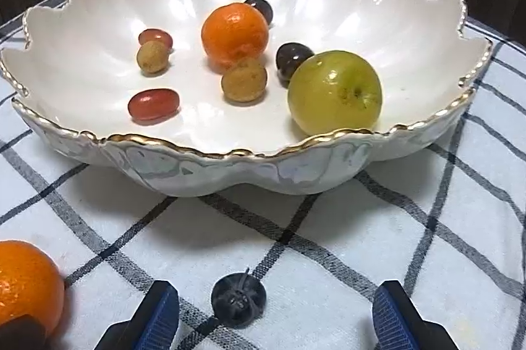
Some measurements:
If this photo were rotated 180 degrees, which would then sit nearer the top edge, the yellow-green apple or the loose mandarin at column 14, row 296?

the loose mandarin

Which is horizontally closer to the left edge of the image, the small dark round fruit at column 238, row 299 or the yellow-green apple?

the small dark round fruit

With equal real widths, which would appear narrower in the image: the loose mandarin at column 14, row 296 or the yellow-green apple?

the yellow-green apple

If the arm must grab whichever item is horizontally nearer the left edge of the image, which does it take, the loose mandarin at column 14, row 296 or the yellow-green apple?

the loose mandarin

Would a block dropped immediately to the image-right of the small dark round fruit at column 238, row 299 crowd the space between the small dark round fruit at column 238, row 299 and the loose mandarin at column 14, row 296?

no

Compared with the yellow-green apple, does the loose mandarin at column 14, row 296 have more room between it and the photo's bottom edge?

no

